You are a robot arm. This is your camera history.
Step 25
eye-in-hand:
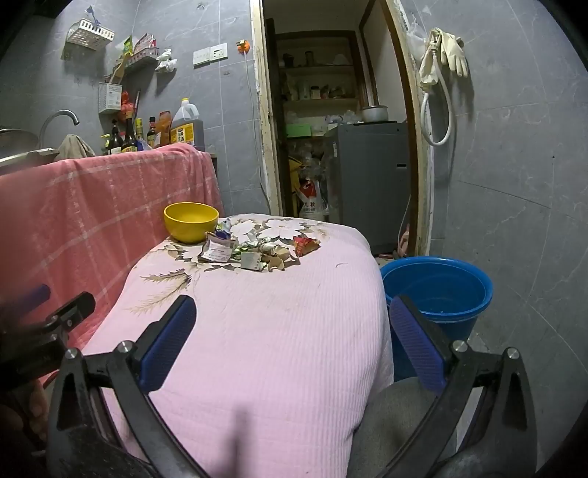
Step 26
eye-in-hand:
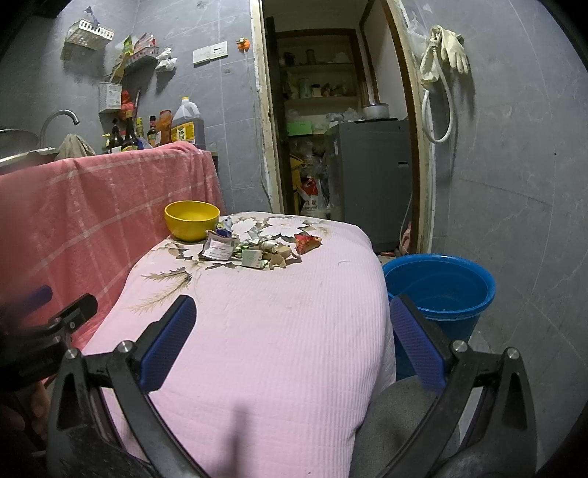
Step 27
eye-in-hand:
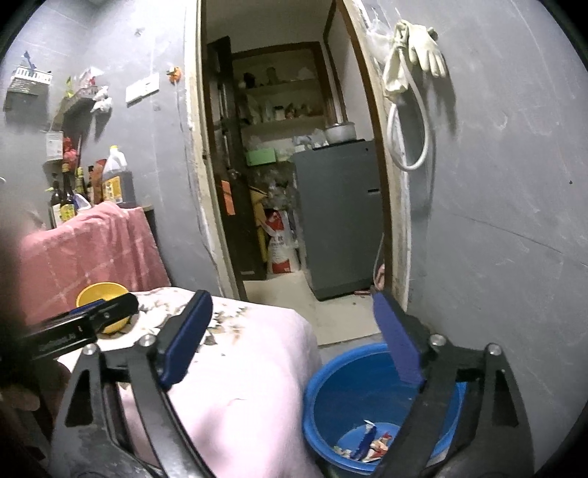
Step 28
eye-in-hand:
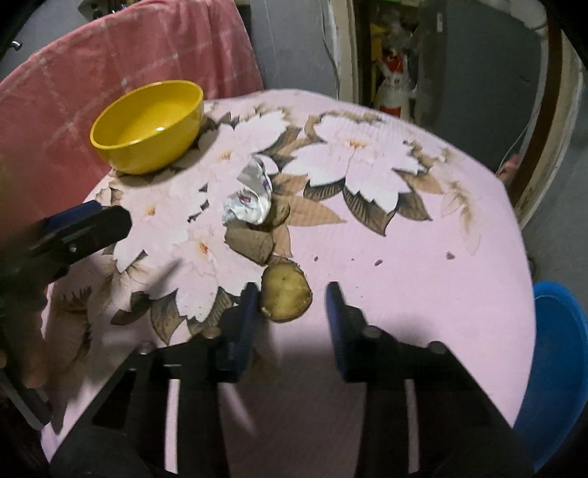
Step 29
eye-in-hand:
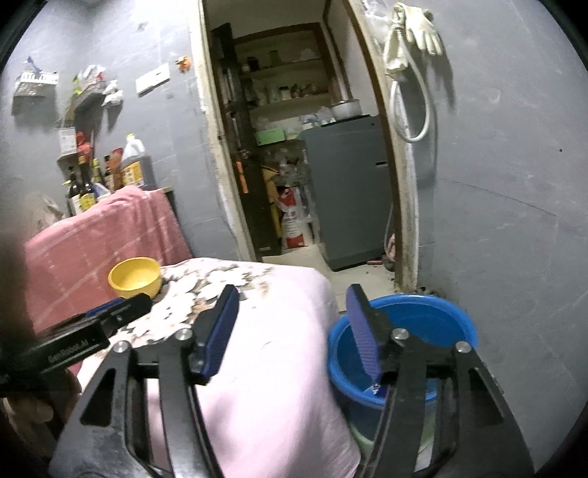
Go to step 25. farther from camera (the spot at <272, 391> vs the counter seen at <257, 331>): the counter seen at <257, 331>
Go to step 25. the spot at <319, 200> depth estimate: 187.6 cm
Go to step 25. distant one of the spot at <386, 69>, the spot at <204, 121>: the spot at <386, 69>
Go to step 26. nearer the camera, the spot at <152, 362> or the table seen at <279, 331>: the spot at <152, 362>
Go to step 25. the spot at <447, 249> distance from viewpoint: 91.8 cm
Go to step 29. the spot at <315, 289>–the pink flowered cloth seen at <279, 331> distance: 14.2 cm
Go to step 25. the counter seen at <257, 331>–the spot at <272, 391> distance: 8.2 cm
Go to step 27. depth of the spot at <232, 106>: 143.1 cm
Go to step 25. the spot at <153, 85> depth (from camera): 80.0 cm
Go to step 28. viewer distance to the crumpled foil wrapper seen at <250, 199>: 15.2 cm
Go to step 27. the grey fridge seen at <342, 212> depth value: 116.7 cm
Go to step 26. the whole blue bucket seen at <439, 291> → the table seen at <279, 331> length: 48.4 cm
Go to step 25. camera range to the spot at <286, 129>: 188.5 cm
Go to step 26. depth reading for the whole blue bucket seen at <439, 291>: 48.8 cm
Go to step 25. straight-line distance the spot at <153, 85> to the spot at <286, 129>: 128.5 cm
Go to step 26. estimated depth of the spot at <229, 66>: 77.7 cm
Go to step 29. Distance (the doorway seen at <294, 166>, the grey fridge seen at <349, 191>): 67.3 cm
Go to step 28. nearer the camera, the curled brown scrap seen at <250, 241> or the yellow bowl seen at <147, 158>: the curled brown scrap
